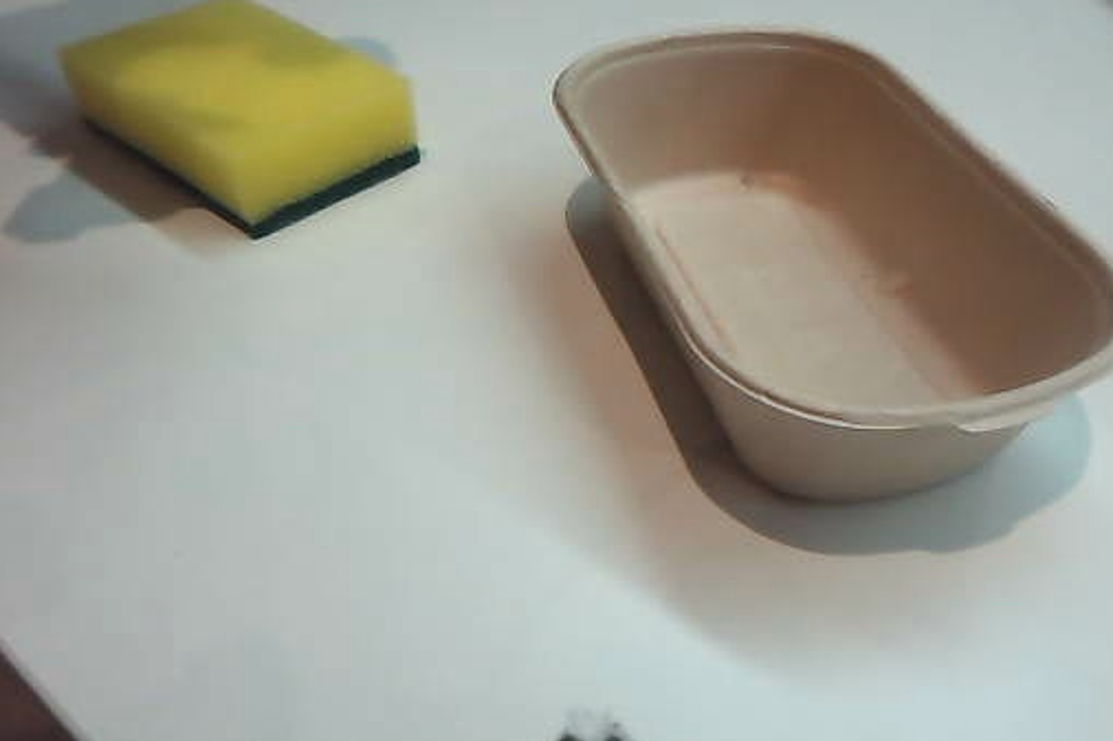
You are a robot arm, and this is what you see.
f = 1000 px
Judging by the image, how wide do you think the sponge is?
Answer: 10.6 cm
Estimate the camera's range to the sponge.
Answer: 32.6 cm
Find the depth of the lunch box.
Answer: 22.0 cm
